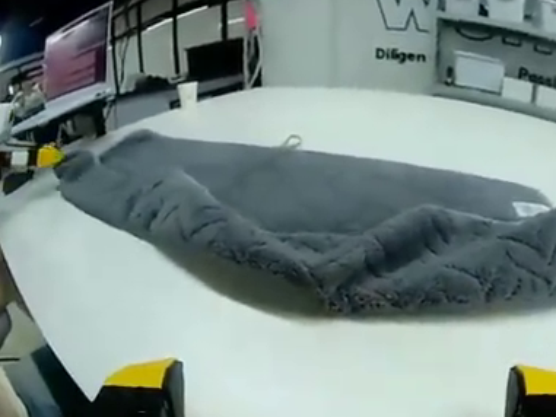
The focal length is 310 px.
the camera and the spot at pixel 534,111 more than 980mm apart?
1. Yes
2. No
1

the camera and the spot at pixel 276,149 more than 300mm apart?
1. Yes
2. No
1

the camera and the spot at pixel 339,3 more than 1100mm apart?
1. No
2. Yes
2

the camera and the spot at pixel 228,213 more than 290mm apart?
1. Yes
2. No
2

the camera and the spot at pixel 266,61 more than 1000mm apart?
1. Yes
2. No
1

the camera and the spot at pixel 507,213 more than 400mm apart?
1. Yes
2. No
2

